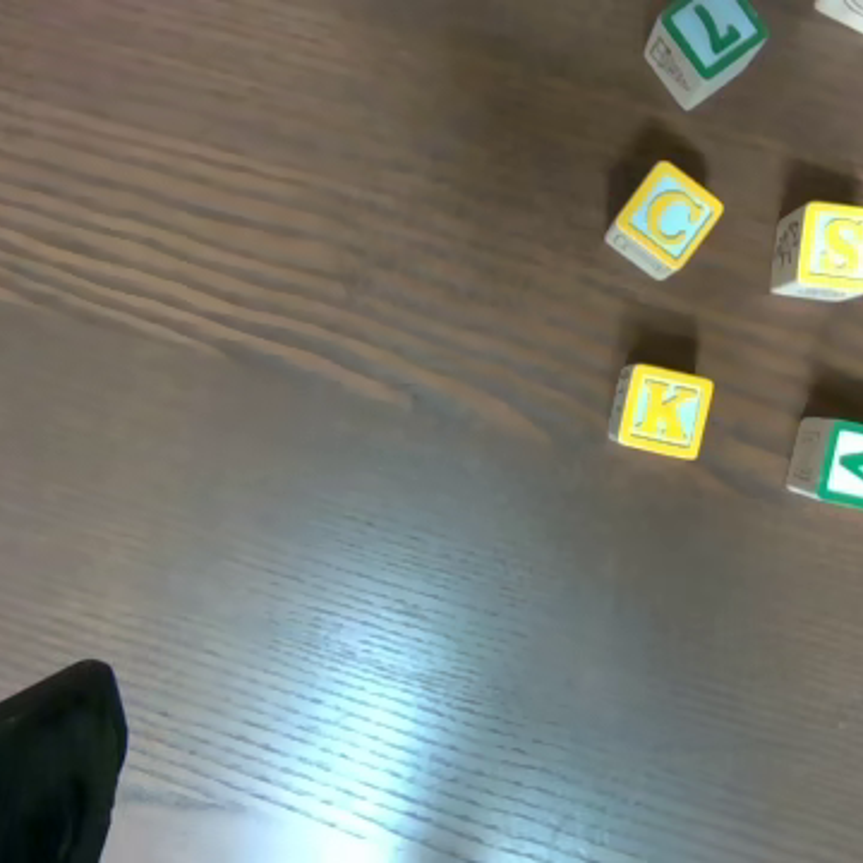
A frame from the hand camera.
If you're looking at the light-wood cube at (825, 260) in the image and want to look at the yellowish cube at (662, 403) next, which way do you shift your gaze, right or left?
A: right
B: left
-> B: left
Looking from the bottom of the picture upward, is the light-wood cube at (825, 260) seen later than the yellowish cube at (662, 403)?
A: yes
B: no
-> A: yes
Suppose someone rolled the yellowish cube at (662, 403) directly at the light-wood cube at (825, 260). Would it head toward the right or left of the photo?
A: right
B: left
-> A: right
